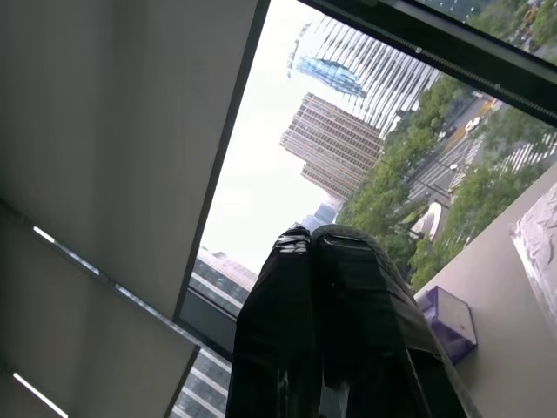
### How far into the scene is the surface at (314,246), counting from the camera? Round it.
Approx. 3 inches.

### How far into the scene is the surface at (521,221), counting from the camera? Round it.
Approx. 19 inches.

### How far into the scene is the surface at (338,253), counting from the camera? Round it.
Approx. 3 inches.

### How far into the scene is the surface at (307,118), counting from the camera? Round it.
Approx. 38 inches.

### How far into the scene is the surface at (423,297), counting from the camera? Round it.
Approx. 20 inches.

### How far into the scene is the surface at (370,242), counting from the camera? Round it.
Approx. 3 inches.

